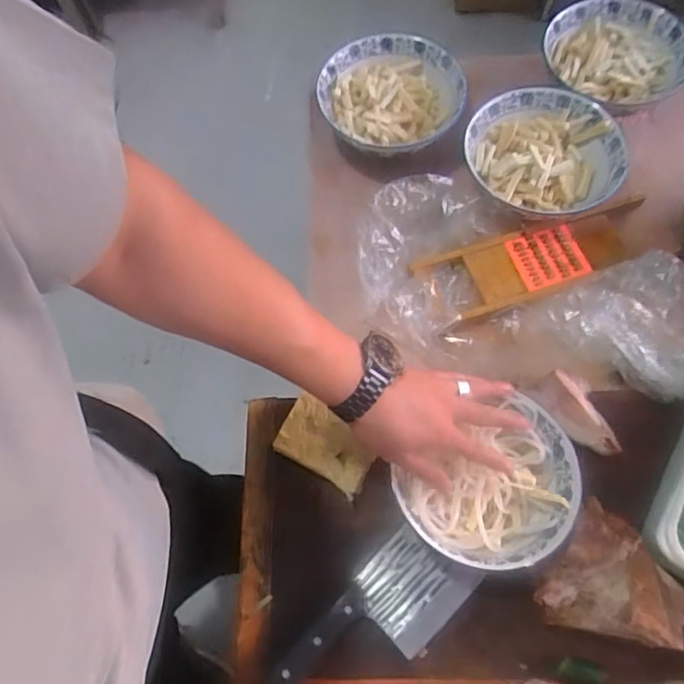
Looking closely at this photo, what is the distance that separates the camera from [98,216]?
31.1cm

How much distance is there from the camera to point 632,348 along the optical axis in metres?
0.615

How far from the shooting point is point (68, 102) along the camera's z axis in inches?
12.28

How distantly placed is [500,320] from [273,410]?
316 mm

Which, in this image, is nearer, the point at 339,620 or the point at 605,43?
the point at 339,620

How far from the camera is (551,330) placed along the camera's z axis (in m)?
0.721

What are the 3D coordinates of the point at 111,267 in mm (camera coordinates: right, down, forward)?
(-153, -50, 380)

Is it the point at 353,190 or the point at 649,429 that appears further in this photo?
the point at 353,190

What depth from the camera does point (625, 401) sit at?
66.6 centimetres

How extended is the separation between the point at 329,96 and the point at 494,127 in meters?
0.255

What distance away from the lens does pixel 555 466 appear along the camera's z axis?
22.93 inches

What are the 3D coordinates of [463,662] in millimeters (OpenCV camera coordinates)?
(121, 319, 569)

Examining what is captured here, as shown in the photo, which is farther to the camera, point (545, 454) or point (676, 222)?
point (676, 222)

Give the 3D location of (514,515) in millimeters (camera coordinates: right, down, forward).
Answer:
(176, 176, 583)

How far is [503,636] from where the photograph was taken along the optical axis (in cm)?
57.6

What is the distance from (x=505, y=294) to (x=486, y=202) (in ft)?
0.427

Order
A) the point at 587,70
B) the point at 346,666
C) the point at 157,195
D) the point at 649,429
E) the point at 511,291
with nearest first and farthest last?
the point at 157,195 < the point at 346,666 < the point at 649,429 < the point at 511,291 < the point at 587,70

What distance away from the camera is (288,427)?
0.637 m

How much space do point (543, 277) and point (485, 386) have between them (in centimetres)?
25.5

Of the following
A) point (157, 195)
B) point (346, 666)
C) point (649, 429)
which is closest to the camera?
point (157, 195)

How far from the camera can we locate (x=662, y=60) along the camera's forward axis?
0.863 meters

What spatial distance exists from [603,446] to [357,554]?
288mm

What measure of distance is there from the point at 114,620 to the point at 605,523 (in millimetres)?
446
